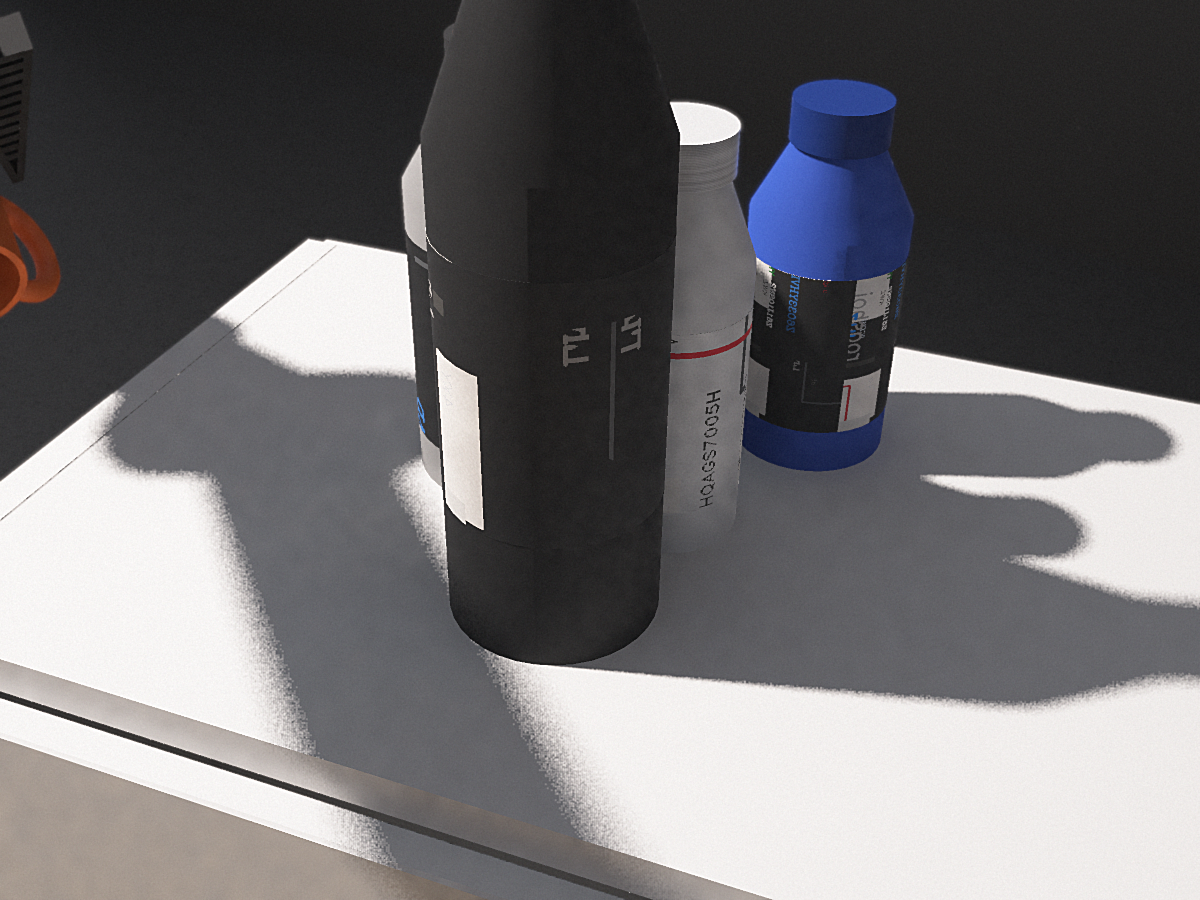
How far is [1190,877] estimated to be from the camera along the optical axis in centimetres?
31.9

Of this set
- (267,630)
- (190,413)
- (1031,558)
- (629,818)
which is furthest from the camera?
(190,413)

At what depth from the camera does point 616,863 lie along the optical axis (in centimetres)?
32.6

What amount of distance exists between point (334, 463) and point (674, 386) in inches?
5.08

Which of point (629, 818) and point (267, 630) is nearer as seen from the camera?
point (629, 818)

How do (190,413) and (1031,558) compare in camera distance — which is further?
(190,413)

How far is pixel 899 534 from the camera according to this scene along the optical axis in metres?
0.423

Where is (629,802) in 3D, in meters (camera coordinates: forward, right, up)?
(0.335, 0.007, -0.085)

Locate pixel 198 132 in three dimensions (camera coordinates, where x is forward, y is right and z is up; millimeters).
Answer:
(3611, -1042, 824)

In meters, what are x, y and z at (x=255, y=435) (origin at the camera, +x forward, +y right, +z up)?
(0.464, -0.115, 0.005)

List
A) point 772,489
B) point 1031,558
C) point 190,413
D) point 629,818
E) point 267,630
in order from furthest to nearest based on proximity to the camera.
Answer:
point 190,413
point 772,489
point 1031,558
point 267,630
point 629,818

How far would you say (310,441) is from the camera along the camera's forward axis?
0.461 m

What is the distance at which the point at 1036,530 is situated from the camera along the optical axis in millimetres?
426

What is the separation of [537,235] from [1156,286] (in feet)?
9.620

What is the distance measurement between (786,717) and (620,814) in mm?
54

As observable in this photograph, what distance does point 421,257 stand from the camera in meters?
0.397

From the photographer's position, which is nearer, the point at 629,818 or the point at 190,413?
the point at 629,818

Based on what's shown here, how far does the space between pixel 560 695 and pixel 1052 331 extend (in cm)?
261.6

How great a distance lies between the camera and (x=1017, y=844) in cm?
32.6

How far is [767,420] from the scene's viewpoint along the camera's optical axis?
446 mm

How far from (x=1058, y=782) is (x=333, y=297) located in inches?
12.94

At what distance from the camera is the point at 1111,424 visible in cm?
47.6

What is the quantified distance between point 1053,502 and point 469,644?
19.1 cm
